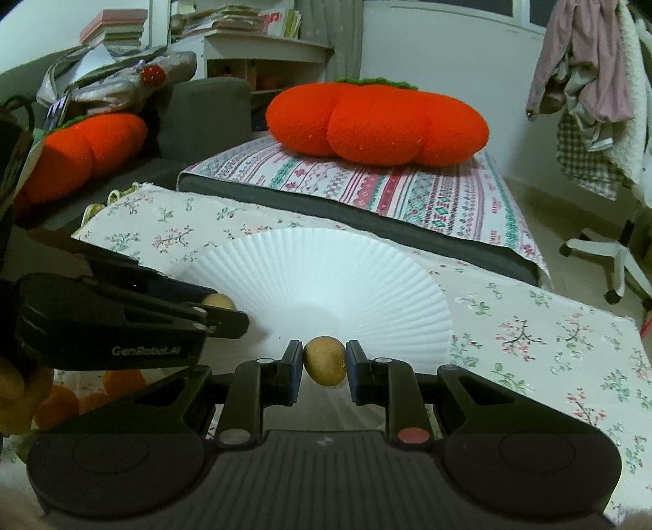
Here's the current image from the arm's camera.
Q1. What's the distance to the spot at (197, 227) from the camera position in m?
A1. Maybe 0.362 m.

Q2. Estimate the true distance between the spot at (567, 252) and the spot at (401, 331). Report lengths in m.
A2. About 1.270 m.

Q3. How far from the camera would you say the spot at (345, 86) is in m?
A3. Maybe 0.385 m.

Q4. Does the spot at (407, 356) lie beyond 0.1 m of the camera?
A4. yes

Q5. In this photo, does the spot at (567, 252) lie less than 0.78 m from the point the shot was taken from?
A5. no

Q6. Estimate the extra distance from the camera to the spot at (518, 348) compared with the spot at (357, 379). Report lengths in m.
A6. That's about 0.134 m.

